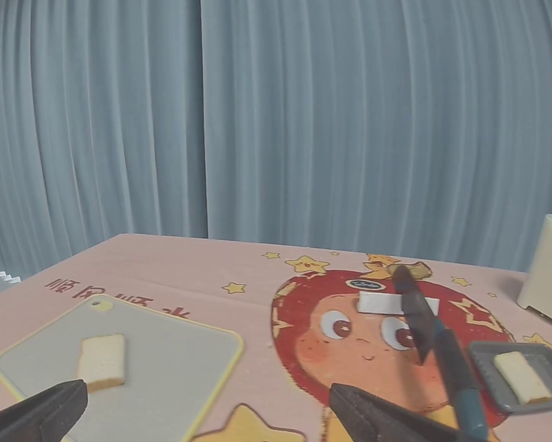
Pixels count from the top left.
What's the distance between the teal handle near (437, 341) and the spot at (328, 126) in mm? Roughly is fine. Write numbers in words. Nine hundred eleven millimetres
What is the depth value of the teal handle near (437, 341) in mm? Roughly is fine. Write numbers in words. Two hundred six millimetres
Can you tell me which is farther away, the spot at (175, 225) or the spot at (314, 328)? The spot at (175, 225)
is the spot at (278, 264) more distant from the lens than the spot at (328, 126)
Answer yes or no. No
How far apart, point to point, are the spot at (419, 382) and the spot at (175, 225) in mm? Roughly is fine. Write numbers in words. One thousand one hundred sixty millimetres
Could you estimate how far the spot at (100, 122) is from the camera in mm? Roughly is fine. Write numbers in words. One thousand one hundred twenty-nine millimetres
